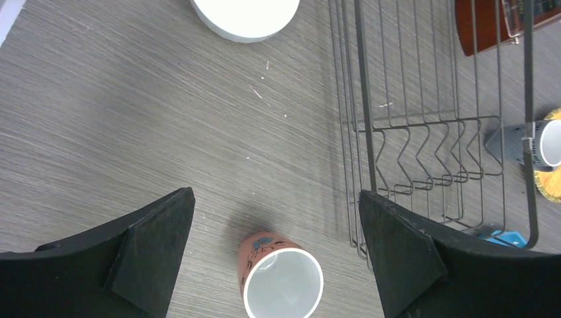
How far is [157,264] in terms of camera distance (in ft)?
0.348

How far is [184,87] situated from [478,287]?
0.331m

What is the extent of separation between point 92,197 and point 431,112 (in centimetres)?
48.1

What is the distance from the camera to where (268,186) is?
0.370 meters

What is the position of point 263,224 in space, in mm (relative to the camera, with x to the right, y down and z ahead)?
(-22, 83, 370)

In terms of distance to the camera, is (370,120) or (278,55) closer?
(278,55)

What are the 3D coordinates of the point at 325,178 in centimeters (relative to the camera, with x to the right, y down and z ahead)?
(6.3, 2.6, 39.6)

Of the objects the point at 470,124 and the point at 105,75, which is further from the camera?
the point at 470,124

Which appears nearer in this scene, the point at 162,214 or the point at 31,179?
the point at 162,214

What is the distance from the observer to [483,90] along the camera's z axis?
1.602 feet

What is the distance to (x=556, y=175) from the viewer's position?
543 mm

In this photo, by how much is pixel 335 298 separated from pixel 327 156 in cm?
20.6

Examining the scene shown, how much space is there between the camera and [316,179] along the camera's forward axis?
39.1 centimetres

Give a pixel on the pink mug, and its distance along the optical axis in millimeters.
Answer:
(281, 281), 314 millimeters

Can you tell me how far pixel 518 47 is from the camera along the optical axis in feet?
1.676

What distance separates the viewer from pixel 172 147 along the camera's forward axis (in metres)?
0.330

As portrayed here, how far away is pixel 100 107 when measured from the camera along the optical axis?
0.305 m

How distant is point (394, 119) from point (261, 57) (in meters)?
0.219
